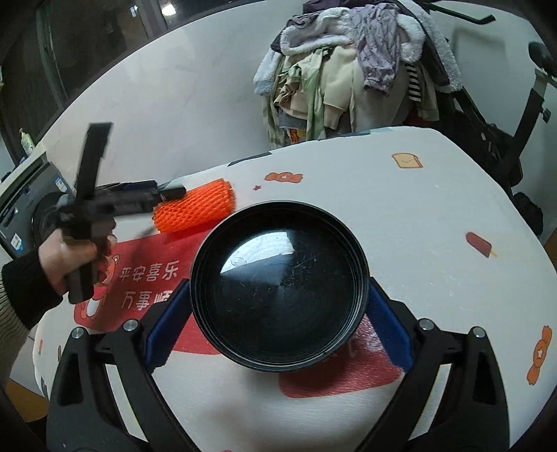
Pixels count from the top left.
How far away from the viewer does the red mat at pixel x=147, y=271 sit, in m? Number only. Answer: 0.258
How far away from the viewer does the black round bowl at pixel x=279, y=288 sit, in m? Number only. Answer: 0.115
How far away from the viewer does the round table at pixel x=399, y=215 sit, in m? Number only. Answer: 0.207
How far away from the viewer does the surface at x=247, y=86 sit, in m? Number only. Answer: 0.869
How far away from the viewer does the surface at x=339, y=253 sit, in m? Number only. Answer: 0.119
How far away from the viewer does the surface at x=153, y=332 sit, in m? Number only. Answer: 0.065
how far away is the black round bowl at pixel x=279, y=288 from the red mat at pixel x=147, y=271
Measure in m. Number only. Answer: 0.239
